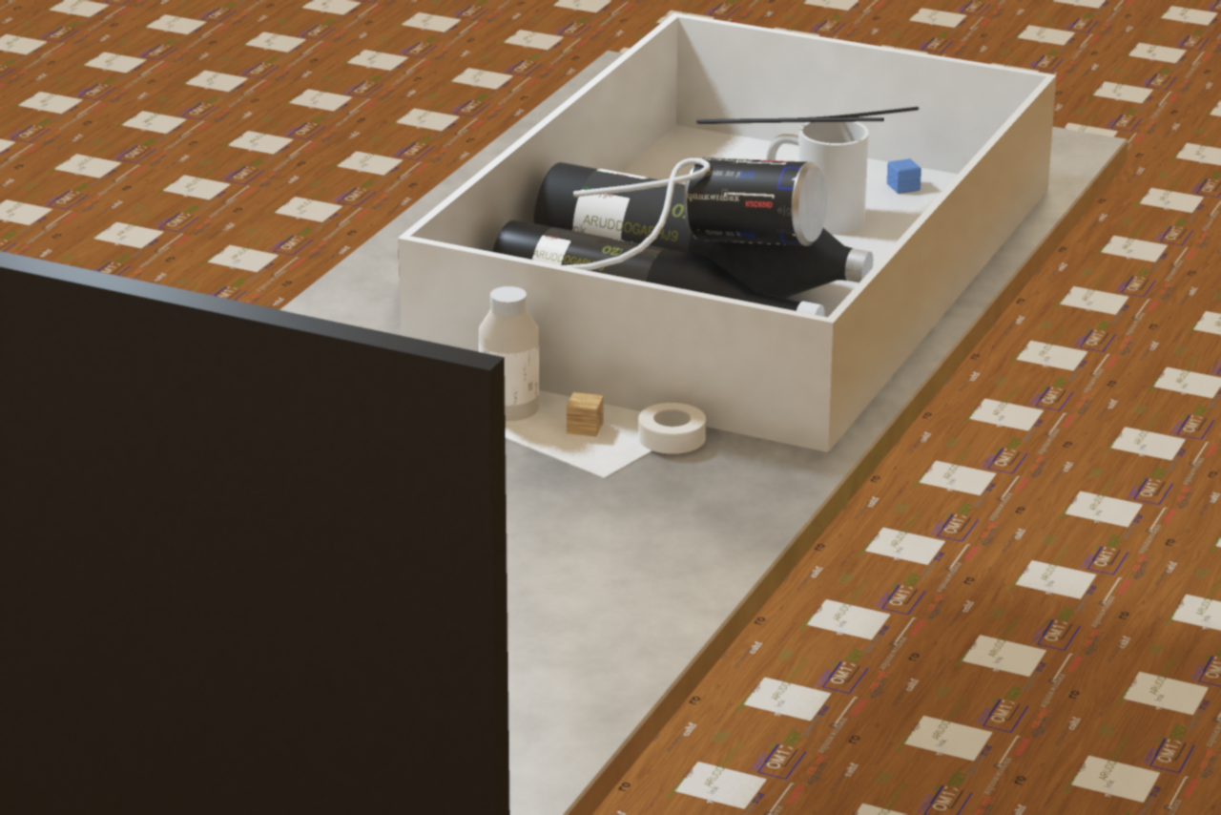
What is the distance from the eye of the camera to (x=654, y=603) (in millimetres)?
2593

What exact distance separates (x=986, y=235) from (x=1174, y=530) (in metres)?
1.273

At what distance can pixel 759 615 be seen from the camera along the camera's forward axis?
4115 millimetres

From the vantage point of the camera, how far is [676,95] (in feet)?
11.226

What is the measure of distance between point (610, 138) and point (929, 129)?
0.317 m

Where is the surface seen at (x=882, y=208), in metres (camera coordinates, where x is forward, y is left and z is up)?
(3.252, -0.262, 0.192)

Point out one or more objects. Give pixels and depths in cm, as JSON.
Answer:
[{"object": "block", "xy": [903, 176], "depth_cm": 327.5}, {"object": "bottle", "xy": [517, 346], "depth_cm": 282.8}]

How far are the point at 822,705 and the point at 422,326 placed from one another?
3.800 ft

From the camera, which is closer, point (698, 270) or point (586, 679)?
point (586, 679)

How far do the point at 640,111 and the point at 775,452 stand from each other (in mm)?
632

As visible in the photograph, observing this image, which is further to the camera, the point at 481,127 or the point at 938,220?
the point at 481,127

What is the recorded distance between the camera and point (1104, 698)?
12.959 ft

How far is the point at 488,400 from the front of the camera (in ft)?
6.749

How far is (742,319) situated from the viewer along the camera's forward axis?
2794mm

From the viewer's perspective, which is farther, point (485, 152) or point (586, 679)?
point (485, 152)

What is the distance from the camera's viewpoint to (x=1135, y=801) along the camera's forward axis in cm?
375.9

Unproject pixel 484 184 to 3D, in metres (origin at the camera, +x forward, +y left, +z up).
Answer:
(3.030, 0.113, 0.200)

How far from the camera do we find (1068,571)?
421.3 centimetres
